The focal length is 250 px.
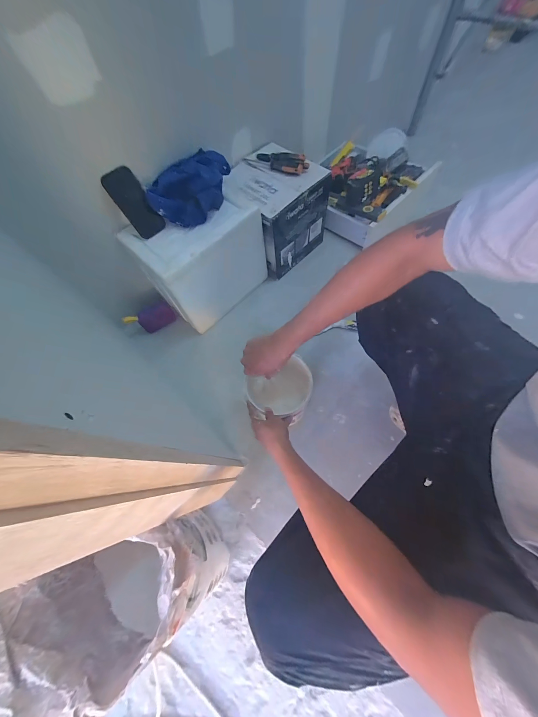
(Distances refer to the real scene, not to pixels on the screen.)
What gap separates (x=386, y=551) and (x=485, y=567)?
0.142 m

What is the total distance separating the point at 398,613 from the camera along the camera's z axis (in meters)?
0.250

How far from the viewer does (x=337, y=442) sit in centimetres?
75.6

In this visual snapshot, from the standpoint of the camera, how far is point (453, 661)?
0.707 feet

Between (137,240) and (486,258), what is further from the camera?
(137,240)

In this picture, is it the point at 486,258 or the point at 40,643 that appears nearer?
the point at 486,258

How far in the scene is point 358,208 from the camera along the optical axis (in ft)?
3.042

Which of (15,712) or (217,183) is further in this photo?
(217,183)

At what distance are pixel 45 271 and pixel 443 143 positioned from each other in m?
1.607

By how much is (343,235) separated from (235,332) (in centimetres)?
59.0

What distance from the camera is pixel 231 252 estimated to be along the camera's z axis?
80.2 centimetres

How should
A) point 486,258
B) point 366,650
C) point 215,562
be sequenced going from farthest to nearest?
point 215,562
point 366,650
point 486,258

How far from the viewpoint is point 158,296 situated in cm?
95.4

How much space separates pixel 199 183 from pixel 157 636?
0.899 metres

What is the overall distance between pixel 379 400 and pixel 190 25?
1.072 m

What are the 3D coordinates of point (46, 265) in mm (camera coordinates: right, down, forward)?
(-667, -279, 750)

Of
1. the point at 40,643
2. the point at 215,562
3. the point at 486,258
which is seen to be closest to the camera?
the point at 486,258

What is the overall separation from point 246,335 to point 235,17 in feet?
2.660

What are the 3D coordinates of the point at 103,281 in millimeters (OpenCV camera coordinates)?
(-568, -262, 857)

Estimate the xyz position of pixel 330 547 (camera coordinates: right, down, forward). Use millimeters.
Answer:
(79, 244, 324)

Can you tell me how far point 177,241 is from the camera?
0.728m

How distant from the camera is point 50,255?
0.746 meters

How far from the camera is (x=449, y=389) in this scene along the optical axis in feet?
1.416
